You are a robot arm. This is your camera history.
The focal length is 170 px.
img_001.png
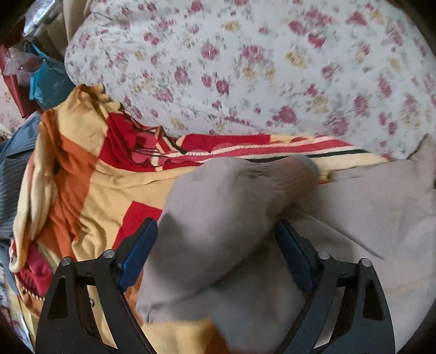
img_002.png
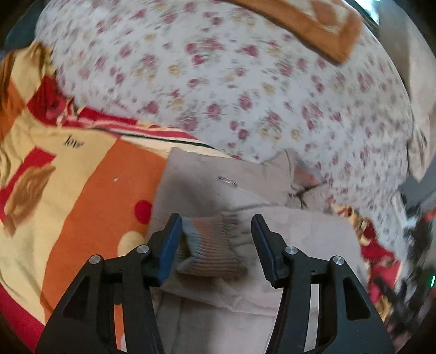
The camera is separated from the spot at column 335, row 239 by 0.245m.
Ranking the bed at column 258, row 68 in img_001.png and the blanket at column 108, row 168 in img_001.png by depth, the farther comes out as the blanket.
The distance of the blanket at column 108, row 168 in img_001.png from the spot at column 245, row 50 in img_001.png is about 0.270m.
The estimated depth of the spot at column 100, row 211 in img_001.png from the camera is 0.219m.
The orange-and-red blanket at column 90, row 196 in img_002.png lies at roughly 0.168m from the camera.
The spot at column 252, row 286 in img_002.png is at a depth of 0.147m.
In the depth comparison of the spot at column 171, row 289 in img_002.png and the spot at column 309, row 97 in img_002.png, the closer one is the spot at column 171, row 289 in img_002.png.
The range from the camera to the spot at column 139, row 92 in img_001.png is 0.251m.
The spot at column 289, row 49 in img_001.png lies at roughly 0.151m from the camera.
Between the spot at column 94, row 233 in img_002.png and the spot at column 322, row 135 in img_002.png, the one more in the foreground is the spot at column 94, row 233 in img_002.png.
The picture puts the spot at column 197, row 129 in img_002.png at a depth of 0.290m.
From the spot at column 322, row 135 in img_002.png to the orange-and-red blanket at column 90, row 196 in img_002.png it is 0.434m.
